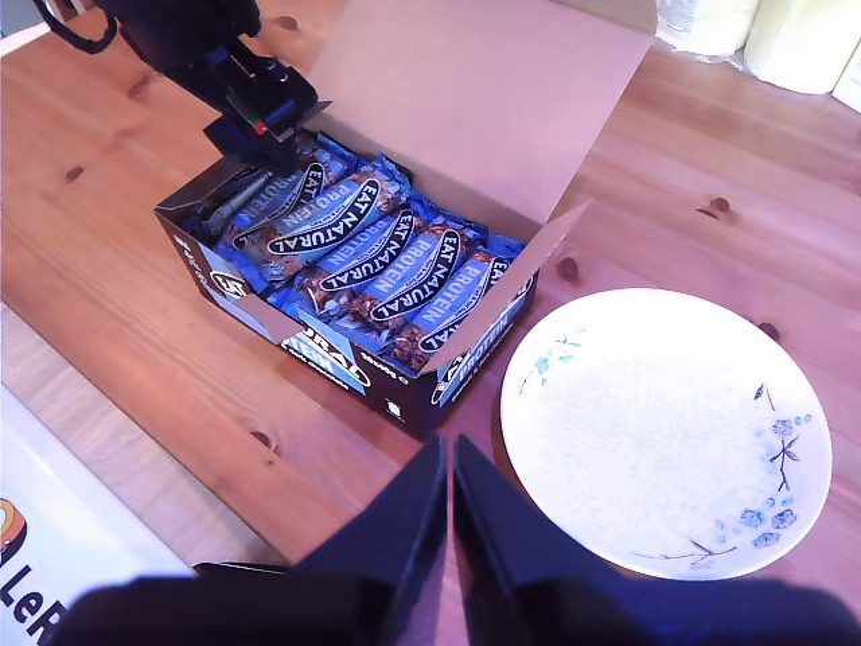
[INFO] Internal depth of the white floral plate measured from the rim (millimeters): 29 millimetres
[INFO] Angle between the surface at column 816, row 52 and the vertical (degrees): 3°
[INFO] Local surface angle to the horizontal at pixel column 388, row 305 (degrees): 3°
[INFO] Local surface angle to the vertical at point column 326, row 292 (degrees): 82°
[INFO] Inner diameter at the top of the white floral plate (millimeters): 180 millimetres
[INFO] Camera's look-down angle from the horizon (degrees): 55°
